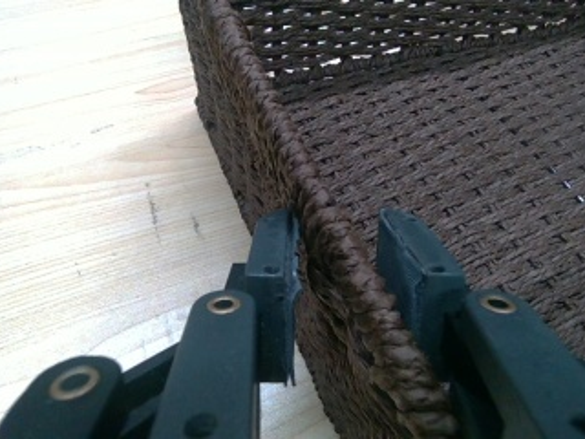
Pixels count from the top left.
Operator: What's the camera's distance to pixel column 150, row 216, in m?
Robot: 0.223 meters
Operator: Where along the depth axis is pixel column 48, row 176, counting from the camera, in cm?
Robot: 23.5 centimeters
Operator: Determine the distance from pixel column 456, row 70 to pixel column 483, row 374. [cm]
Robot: 26.8 centimeters
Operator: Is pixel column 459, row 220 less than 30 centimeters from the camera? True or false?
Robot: True
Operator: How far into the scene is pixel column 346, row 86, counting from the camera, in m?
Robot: 0.264 meters
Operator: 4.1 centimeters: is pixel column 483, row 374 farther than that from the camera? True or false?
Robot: True
